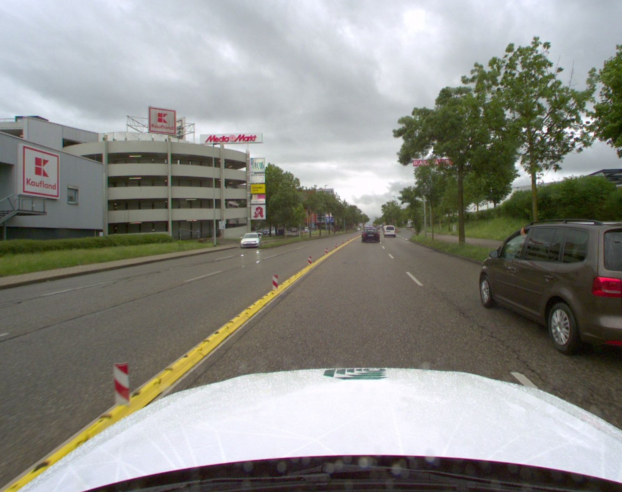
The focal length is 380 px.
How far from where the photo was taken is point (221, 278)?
13.0 meters

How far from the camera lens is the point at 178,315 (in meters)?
7.39

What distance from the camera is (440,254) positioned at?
2077 centimetres

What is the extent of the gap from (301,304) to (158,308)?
298 centimetres

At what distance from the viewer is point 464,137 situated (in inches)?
734

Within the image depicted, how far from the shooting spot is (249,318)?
669 centimetres

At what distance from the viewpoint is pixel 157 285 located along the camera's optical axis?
12.2m

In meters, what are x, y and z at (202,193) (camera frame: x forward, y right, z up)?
(52.89, -14.26, 7.18)

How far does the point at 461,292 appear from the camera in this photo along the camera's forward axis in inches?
337

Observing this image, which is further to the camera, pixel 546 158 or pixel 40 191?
pixel 40 191

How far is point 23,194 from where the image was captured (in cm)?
3254

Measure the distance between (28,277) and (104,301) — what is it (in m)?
8.87

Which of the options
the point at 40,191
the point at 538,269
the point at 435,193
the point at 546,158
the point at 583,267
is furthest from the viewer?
the point at 40,191

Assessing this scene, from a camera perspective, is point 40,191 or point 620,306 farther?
point 40,191

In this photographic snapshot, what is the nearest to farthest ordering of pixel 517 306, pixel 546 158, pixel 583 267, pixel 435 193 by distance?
1. pixel 583 267
2. pixel 517 306
3. pixel 546 158
4. pixel 435 193

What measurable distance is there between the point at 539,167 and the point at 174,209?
45333mm

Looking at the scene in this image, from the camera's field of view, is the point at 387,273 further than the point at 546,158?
No

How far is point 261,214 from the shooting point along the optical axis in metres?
61.6

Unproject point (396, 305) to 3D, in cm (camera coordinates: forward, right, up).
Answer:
(722, 169, -113)

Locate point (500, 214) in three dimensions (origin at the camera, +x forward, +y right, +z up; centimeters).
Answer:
(4311, 2292, 367)

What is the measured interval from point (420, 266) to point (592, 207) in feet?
53.9

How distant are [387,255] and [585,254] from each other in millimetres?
15734

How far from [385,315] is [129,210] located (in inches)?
1937
